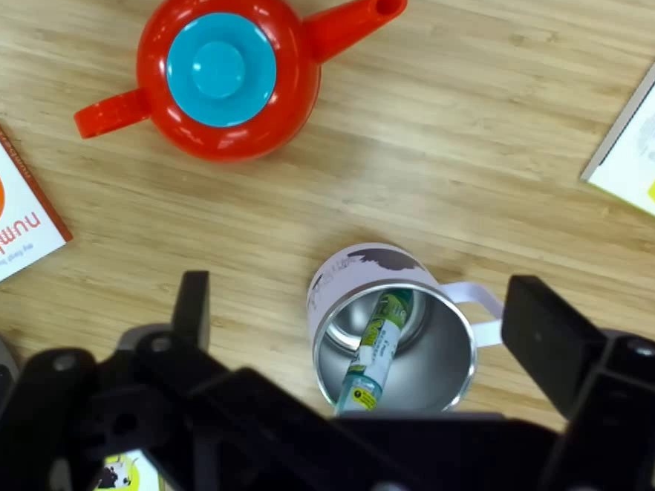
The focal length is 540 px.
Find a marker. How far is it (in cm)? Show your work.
Location: (373, 350)
Edge pixels: (358, 347), (393, 359)
Apparent size = √((393 − 358)² + (359 − 347)²) = 37 px
Real size ≈ 2.2 cm
Distance from the camera = focal length × real size / apparent size = 540 × 2.2 / 37 = 32.1 cm
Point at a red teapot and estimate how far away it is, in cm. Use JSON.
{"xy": [295, 96], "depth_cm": 29.2}
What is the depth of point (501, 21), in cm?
34.8
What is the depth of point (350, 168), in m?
0.374
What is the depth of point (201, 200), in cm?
38.4
